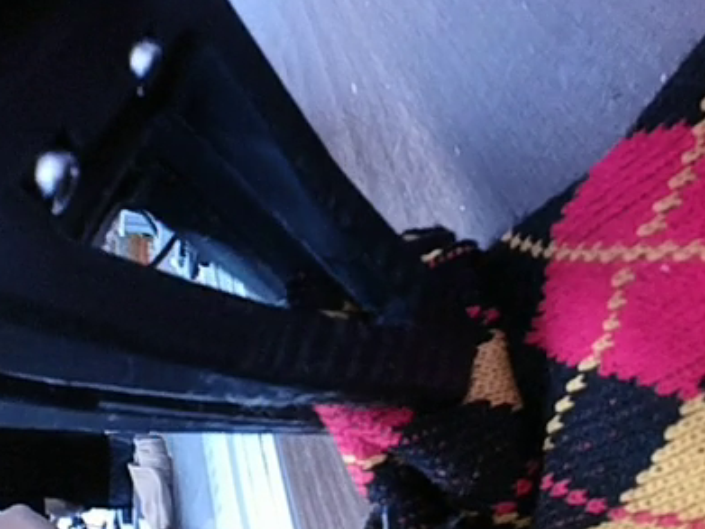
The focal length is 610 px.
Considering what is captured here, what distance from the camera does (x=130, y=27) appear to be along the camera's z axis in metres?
0.069

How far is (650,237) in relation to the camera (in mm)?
68

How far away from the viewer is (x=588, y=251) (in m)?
0.077

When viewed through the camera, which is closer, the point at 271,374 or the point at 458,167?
the point at 271,374

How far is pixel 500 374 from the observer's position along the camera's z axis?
0.286ft

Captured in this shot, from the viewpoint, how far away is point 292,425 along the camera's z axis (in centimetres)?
9.2

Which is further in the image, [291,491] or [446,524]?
[291,491]

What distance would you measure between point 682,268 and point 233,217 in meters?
0.071

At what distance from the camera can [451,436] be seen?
0.083m

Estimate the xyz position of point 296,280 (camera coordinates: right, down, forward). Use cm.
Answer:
(-0.9, 0.3, 10.2)

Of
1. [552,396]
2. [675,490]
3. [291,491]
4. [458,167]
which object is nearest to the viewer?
[675,490]

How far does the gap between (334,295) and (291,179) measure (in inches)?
0.81

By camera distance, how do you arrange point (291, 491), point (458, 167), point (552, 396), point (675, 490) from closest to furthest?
point (675, 490)
point (552, 396)
point (458, 167)
point (291, 491)

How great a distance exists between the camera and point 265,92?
0.270 ft

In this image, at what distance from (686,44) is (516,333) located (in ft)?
0.158

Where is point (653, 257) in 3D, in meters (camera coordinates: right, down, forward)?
(0.036, 0.000, 0.067)

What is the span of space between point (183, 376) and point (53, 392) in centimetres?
2.6

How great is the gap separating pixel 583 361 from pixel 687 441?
0.019 meters

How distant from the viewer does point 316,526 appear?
0.191 m

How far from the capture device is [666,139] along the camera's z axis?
6.7 centimetres

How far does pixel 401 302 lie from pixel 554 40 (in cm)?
4.9

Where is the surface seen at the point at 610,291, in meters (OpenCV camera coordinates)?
(0.033, 0.004, 0.073)
